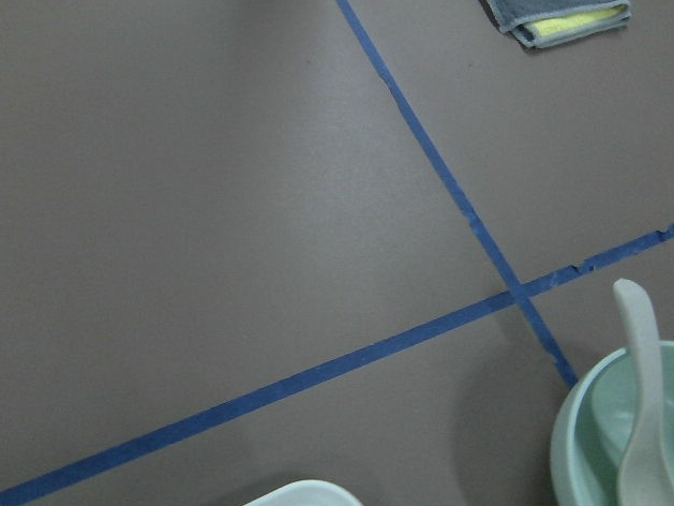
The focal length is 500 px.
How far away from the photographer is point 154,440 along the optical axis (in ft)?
0.866

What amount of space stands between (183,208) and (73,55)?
0.155 metres

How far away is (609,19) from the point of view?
1.451ft

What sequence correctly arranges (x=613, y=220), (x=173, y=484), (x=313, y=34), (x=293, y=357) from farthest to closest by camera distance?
(x=313, y=34) > (x=613, y=220) > (x=293, y=357) > (x=173, y=484)

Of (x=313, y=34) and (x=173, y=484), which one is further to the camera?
(x=313, y=34)

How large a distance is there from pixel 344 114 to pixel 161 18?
0.165 meters

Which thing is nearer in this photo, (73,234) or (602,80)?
(73,234)

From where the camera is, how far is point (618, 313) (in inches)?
12.89

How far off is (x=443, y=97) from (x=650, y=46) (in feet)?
0.704

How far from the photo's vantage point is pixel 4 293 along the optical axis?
28.7 centimetres

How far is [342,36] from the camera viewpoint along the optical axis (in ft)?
1.328

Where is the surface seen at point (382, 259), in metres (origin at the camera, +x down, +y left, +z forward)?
(0.005, -0.029, 0.325)

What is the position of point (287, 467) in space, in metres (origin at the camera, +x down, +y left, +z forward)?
(0.115, 0.026, 0.266)

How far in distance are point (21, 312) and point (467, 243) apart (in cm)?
27.7

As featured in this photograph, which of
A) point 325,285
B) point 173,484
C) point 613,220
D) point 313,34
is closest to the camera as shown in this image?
point 173,484

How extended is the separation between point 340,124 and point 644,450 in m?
0.278

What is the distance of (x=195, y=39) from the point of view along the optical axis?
1.263 ft

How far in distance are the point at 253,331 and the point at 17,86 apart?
24.5 centimetres

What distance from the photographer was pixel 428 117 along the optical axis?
38.0cm

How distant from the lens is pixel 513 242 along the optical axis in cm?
34.2

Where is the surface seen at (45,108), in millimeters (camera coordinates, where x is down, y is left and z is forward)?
(-100, 201, 343)

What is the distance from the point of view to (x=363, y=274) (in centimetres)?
31.9
